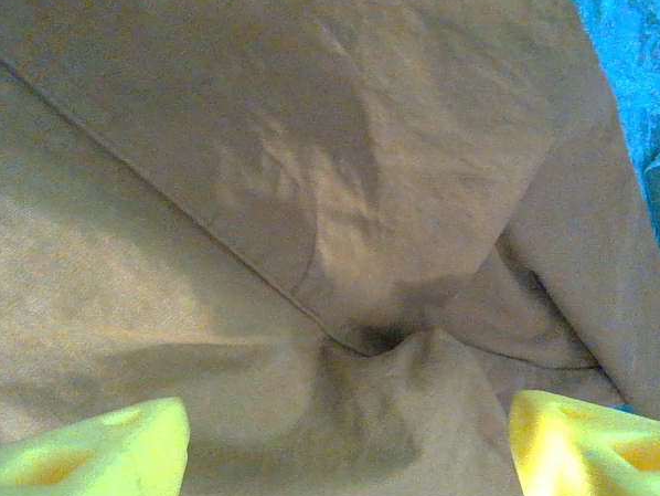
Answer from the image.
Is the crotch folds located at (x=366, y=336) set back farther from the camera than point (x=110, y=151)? yes
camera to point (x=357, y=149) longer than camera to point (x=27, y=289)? yes
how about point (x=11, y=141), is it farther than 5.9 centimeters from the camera yes
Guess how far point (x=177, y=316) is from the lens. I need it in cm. 16.7
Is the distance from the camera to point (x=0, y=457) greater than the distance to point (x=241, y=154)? no
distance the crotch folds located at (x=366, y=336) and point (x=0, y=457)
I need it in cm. 14.9
